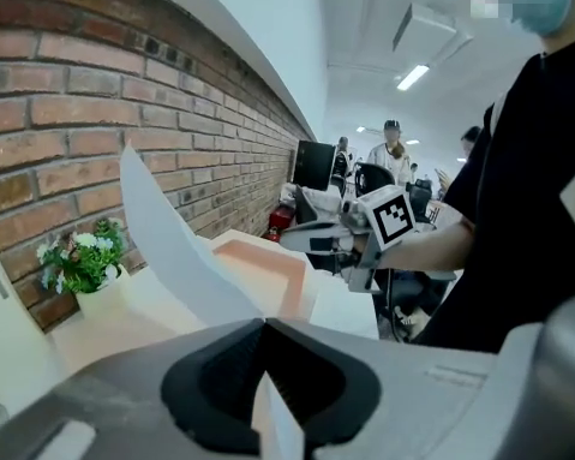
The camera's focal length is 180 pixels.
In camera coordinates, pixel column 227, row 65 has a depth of 52 cm.
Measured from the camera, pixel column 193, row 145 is 50 cm away.
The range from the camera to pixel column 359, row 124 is 378 cm.
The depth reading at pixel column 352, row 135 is 400 cm.
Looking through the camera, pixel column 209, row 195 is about 66 cm away.
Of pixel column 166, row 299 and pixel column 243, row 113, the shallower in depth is pixel column 166, row 299.
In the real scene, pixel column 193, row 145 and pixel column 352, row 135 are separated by 444 cm, point to point.
